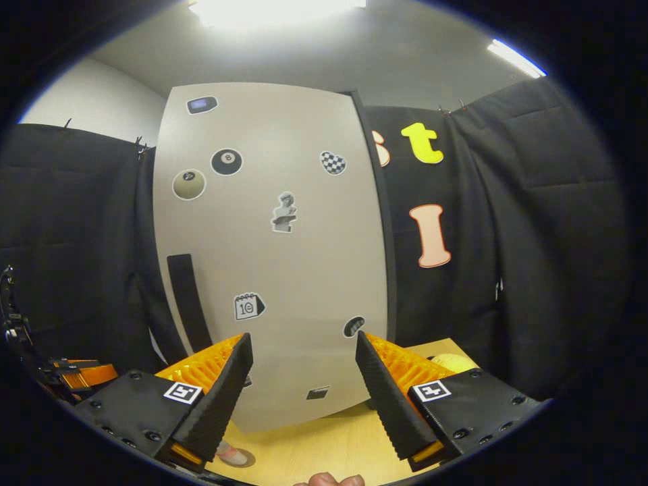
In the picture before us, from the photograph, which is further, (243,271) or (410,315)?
(410,315)

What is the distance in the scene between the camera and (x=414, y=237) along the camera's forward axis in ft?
2.875

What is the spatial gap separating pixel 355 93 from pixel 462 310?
40.84 inches

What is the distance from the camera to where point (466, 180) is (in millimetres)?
856

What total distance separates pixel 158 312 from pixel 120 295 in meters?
0.229

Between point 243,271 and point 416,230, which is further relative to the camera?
point 416,230

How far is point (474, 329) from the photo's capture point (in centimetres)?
77.5

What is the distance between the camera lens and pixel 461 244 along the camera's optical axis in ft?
2.780

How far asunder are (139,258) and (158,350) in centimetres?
60.8

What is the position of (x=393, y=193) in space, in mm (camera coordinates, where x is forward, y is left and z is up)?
(889, -306, 245)

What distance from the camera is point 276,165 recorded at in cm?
28.1

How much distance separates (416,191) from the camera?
893mm

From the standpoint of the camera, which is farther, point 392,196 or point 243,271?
point 392,196

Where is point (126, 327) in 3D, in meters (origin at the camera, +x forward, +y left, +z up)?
(0.632, 0.944, -0.464)

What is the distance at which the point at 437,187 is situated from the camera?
893mm

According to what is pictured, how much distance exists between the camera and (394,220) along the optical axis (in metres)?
0.880

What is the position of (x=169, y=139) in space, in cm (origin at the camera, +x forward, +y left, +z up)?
(22.8, 22.7, 18.3)

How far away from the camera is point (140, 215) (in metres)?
0.775

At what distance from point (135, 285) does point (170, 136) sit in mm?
993

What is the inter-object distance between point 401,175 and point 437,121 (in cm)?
53.7

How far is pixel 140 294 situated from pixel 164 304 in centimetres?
15.5
